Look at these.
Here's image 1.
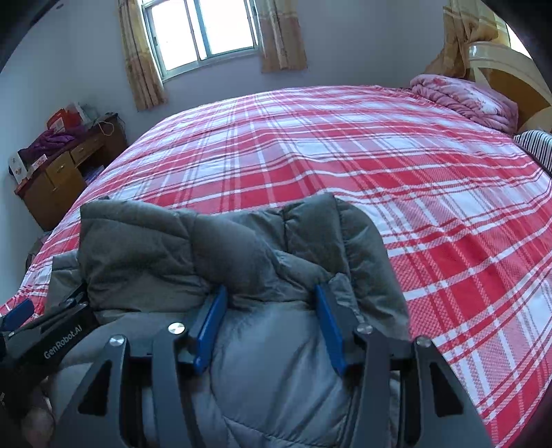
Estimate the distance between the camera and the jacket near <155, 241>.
0.105 m.
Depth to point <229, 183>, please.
0.276 m.
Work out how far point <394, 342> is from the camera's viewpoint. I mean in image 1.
0.068 m.
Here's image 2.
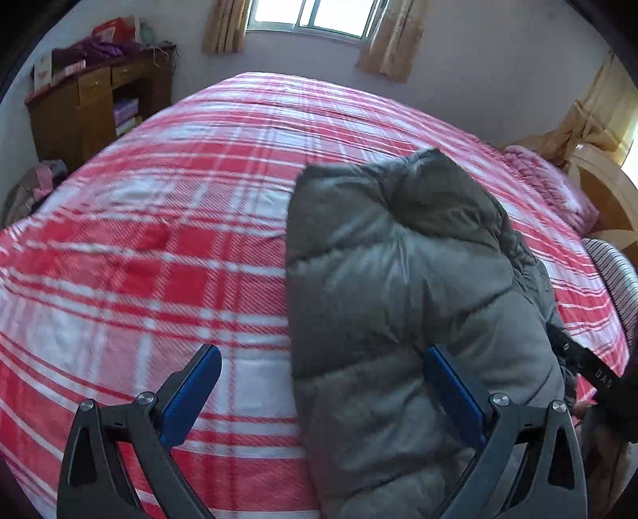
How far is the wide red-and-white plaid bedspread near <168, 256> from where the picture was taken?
0.164 m.
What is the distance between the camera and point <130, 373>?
0.107 m.
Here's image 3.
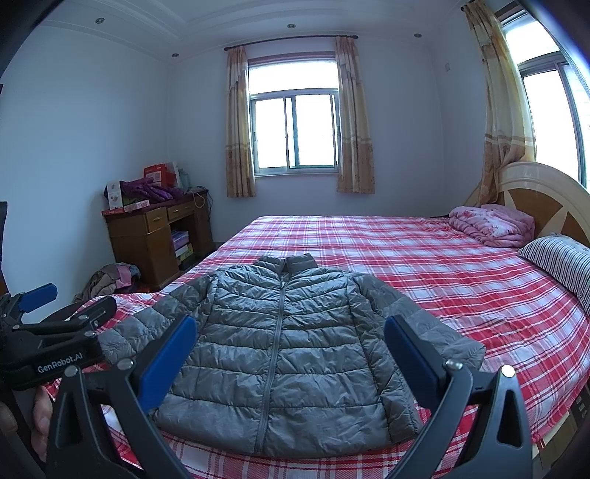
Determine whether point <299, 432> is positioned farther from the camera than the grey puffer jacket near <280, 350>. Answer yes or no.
No.
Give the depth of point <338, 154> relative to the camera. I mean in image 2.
0.338 m.
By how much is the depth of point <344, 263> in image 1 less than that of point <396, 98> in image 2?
1.471 m.
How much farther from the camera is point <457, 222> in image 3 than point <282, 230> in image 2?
1.006 m.
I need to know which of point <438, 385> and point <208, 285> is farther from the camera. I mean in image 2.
Point <208, 285>.
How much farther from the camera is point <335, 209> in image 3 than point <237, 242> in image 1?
2.342 m.
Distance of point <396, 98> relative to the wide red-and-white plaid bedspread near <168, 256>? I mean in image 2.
2.167 m.
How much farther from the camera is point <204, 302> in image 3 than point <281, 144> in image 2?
0.222 m.
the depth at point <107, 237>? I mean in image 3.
1.648 m.
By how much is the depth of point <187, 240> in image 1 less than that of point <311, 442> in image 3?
0.125 m.
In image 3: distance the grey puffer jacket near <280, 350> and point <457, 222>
1.468 m.
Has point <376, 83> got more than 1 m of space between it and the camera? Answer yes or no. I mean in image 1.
Yes.
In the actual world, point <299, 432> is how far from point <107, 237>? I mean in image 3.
2.268 m.
